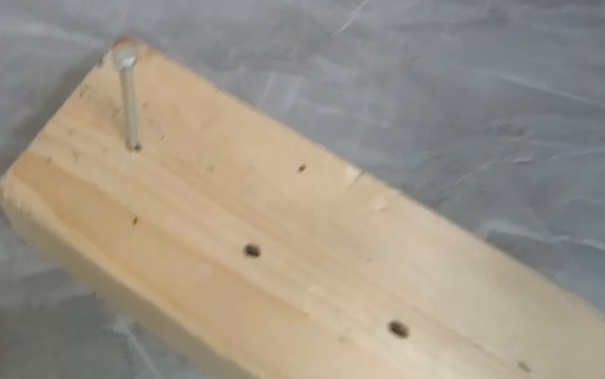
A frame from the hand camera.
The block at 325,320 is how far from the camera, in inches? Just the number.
6.5
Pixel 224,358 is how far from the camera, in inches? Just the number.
6.0
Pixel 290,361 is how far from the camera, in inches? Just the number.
6.2
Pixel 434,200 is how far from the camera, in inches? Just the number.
9.7
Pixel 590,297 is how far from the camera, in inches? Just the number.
9.7
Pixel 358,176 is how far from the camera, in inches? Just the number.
7.6
